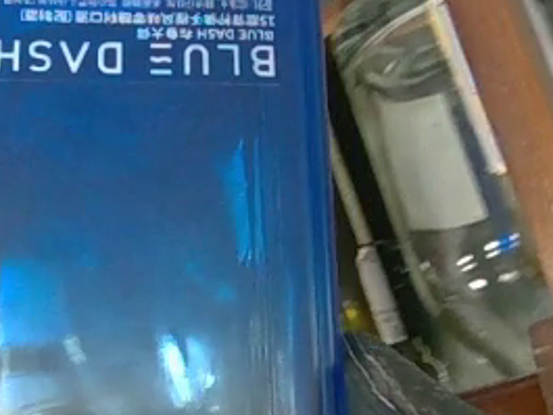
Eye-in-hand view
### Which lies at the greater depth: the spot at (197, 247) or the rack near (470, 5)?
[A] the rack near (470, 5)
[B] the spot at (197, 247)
[A]

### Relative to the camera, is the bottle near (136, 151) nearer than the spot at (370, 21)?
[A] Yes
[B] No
[A]

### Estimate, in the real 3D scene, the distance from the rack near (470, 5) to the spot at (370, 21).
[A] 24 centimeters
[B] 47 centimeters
[A]

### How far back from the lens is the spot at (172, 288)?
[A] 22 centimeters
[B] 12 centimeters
[B]

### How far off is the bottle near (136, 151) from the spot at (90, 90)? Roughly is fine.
1 centimeter.

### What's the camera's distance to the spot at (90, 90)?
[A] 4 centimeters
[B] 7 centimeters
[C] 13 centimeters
[C]

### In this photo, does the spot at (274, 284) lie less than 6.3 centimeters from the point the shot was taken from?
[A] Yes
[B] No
[B]

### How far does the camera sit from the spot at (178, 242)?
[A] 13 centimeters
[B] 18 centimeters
[A]

